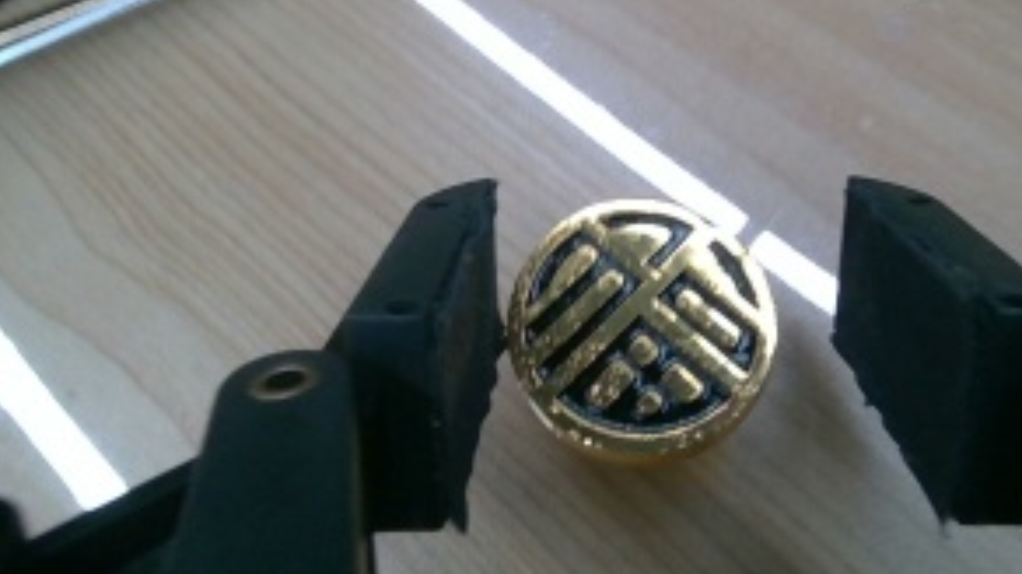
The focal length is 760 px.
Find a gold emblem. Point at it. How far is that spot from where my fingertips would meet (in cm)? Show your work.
Where the fingertips would meet: pixel (664, 226), depth ≈ 11.2 cm
Gold emblem: pixel (638, 313), depth ≈ 9.4 cm
Ahead = object depth − fingertip depth = 9.4 − 11.2 = -1.8 cm
Right of the fingertips ≈ -0.5 cm
Down from the fingertips ≈ 1.0 cm
Straight-line distance = √(ahead² + right² + down²) = √((-1.8)² + (-0.5)² + 1.0²) = 2.1 cm
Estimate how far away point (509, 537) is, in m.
0.108
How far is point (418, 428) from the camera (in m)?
0.067
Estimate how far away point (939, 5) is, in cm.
15.0
